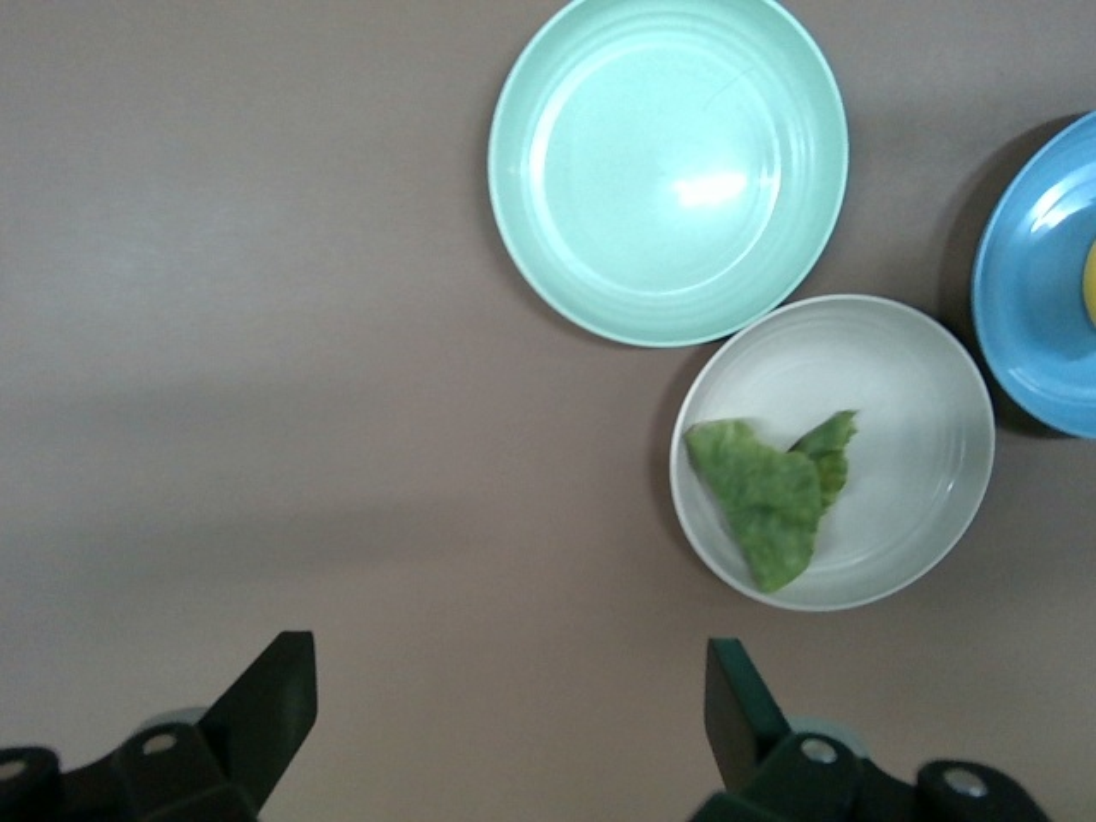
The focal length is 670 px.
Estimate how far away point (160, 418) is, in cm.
41.1
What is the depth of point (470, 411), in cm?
41.5
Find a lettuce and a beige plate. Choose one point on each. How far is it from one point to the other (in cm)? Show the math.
Lettuce: at (774, 494), depth ≈ 39.5 cm
Beige plate: at (925, 428), depth ≈ 41.4 cm
Gap in the image plane ≈ 10.9 cm
Depth gap = 41.4 − 39.5 = 1.9 cm
Straight-line distance = √(gap in the image plane² + depth gap²) = √(10.9² + 1.9²) = 11.1 cm
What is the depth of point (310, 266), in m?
0.395
